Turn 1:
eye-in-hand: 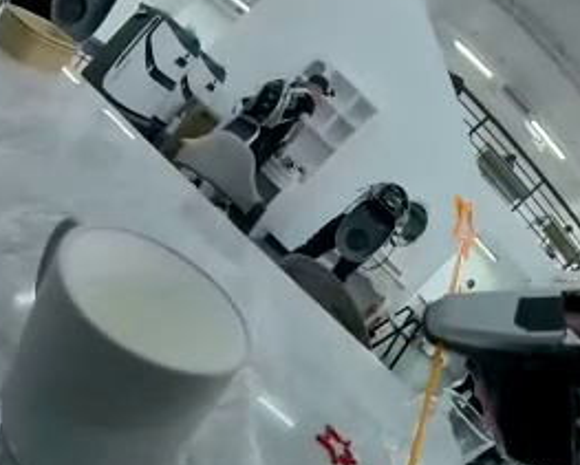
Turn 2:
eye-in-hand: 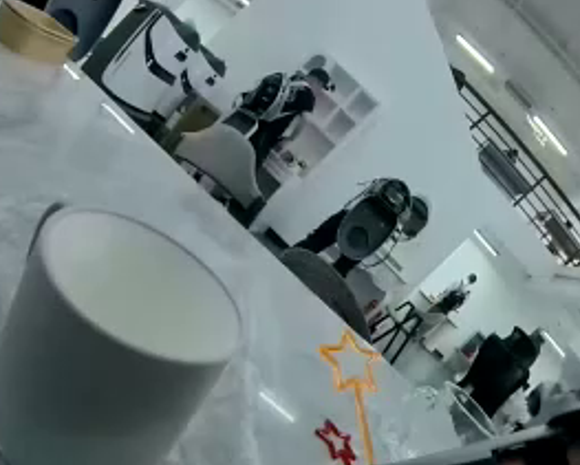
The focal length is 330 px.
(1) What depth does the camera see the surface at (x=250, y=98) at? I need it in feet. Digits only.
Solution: 10.8
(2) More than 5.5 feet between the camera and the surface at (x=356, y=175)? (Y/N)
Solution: Y
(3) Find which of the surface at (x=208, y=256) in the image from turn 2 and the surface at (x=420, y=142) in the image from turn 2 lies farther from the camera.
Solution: surface at (x=420, y=142) in the image from turn 2
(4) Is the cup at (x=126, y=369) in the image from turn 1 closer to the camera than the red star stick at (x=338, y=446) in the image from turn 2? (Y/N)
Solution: Y
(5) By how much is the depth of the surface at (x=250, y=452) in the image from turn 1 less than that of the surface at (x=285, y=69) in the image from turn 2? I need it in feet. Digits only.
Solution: 12.4
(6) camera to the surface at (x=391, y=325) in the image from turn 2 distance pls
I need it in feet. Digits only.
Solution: 11.4
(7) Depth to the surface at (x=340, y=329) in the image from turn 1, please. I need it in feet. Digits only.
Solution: 1.9
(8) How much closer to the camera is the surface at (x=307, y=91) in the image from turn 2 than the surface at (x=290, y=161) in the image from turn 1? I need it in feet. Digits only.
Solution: 1.9
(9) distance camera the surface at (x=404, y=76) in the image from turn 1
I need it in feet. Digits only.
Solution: 12.3
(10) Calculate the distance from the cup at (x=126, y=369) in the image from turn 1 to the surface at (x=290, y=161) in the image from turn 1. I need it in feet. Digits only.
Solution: 12.6
